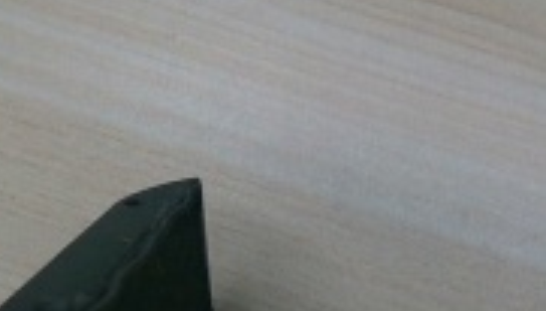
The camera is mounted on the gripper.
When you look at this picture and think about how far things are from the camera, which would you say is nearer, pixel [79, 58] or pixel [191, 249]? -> It's pixel [191, 249].
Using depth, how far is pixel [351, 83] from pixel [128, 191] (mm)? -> Just about 45 mm.
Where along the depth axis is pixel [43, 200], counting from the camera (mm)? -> Depth: 123 mm.
